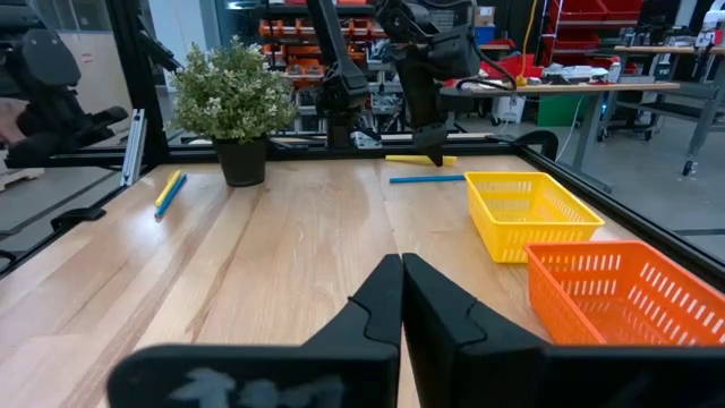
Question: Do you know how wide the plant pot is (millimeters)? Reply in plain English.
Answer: Somewhere near 71 millimeters.

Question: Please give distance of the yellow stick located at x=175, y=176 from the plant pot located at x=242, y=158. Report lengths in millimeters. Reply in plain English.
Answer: Looks like 155 millimeters.

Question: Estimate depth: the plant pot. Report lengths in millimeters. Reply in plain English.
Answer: About 574 millimeters.

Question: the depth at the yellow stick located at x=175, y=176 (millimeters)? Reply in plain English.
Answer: The yellow stick located at x=175, y=176 sits about 635 millimeters away.

